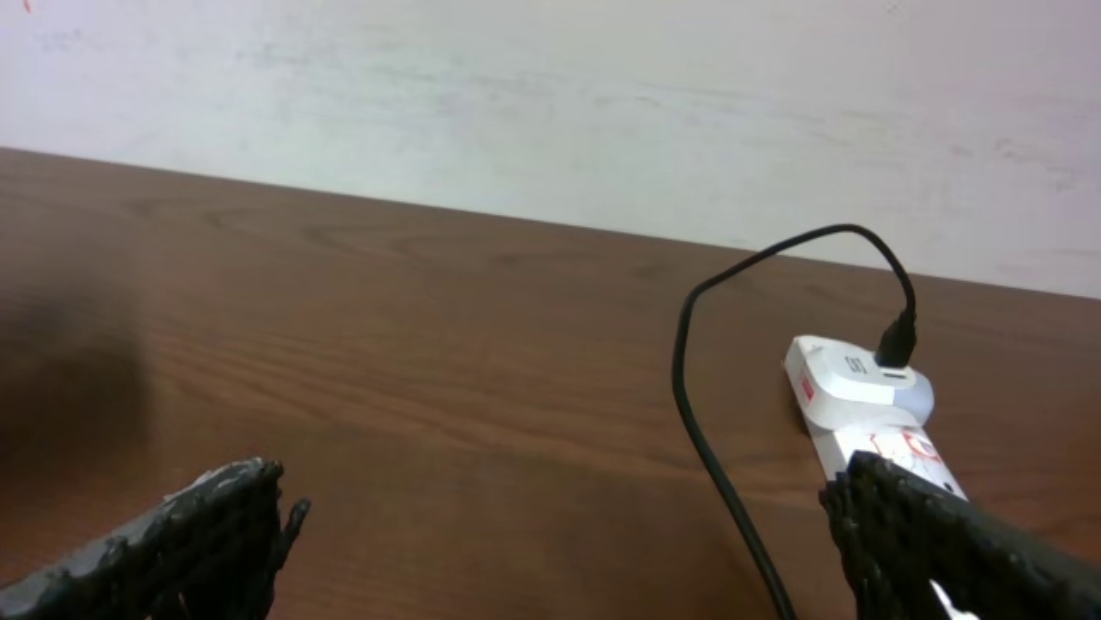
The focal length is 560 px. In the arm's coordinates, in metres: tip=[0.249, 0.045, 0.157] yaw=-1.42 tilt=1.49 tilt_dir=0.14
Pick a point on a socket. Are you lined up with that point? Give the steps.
Socket: pixel (861, 405)
Spot straight below the gripper: below the image
Gap right in the image ≈ 0.187 m
Gap up in the image ≈ 0.185 m
Image right, in the arm's axes = (cos(yaw), sin(yaw)) = (cos(-1.42), sin(-1.42)) = (0.150, -0.989)
Image up, in the arm's axes = (-sin(yaw), cos(yaw)) = (0.989, 0.150)
Move = gap right × image right + gap up × image up = 0.187 × (0.150, -0.989) + 0.185 × (0.989, 0.150) = (0.211, -0.157) m
New position = tip + move = (0.249, 0.045) + (0.211, -0.157) = (0.460, -0.112) m
Length of the move = √(0.211² + (-0.157)²) = 0.263 m
Lined up (within 0.02 m)? 0.263 ≥ 0.02, so no
